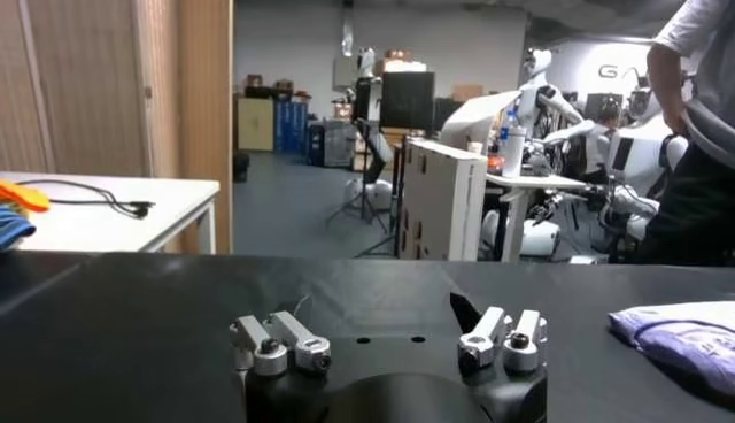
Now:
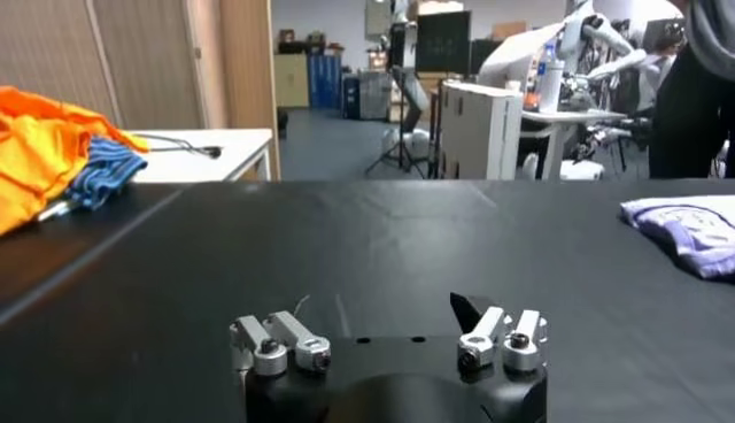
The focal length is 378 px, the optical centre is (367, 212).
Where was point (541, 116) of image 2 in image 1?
[504, 180]
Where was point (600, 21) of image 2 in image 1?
[552, 91]
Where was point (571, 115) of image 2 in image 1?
[533, 181]
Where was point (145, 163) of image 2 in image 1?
[32, 229]
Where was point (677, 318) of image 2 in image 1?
out of view
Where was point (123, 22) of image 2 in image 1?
[66, 55]
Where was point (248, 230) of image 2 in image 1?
[148, 337]
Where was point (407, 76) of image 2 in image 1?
[371, 129]
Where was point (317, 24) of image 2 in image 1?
[285, 73]
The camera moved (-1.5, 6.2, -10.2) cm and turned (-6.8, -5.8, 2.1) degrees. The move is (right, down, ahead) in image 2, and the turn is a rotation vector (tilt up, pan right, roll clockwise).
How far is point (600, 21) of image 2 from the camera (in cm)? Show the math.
Same point in image 1: (552, 91)
Lens distortion: small
Corrected for the turn = (552, 91) rotated by (6.8, 5.8, -2.1) degrees = (607, 22)
Shift in x = 607 - 600 = 7 px, too small to triangulate
Depth by eye ≈ 248.6 cm
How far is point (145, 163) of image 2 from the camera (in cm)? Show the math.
Same point in image 1: (32, 229)
Lens distortion: small
Corrected for the turn = (32, 229) rotated by (6.8, 5.8, -2.1) degrees = (95, 195)
Shift in x = 95 - 145 = -50 px
Pixels from centre = 95 - 367 = -272 px
Depth = (focal length × move right - pixels from centre × move ahead) / shift = (378 × (-1.5) - (-272) × (-10.2)) / (-50) = (-567 - 2774.4) / (-50) = -3341.4 / (-50) = 66.8 cm
